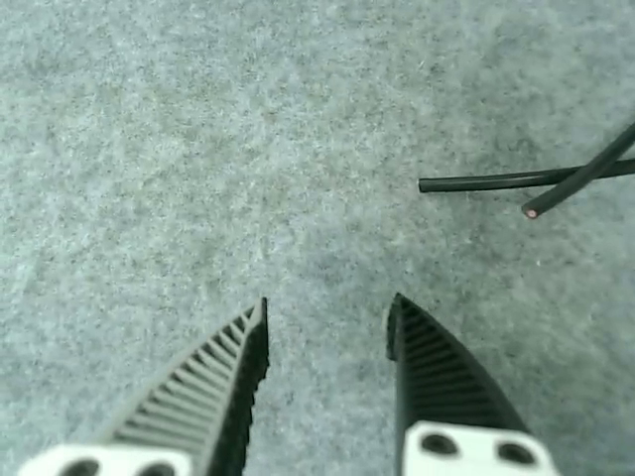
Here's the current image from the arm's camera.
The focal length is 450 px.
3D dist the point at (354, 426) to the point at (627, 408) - 9.1 cm
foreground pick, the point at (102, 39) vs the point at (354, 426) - the point at (354, 426)
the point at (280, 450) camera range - 16.0 cm
